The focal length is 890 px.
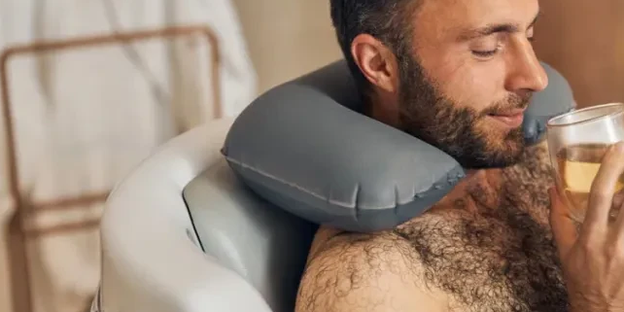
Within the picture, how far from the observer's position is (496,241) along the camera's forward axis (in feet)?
3.91

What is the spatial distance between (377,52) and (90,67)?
2.68 feet

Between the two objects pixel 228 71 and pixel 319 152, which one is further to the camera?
pixel 228 71

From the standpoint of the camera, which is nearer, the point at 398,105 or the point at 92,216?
the point at 398,105

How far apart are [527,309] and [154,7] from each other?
1.04 metres

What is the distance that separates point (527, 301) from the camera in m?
1.14

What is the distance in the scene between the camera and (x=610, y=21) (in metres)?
1.88

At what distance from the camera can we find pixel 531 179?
1.32 m

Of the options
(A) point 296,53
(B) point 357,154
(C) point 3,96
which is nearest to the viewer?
(B) point 357,154

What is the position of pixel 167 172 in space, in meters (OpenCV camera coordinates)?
(-0.20, 0.02, 1.26)

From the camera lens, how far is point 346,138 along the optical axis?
1107mm

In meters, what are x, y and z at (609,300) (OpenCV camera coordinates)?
(0.34, 0.16, 1.01)

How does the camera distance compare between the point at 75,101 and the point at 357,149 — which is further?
the point at 75,101

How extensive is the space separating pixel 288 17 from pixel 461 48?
43.4 inches

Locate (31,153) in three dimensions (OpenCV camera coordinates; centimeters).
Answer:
(-57, -1, 181)

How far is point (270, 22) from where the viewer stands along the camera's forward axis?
7.23ft

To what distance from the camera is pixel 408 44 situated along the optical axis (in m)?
1.17

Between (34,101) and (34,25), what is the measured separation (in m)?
0.15

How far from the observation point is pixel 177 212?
1149 millimetres

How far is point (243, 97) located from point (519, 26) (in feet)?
3.00

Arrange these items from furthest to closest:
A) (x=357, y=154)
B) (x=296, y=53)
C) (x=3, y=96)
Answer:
(x=296, y=53)
(x=3, y=96)
(x=357, y=154)

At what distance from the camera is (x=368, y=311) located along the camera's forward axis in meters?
0.96

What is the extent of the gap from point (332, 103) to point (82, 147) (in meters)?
0.82
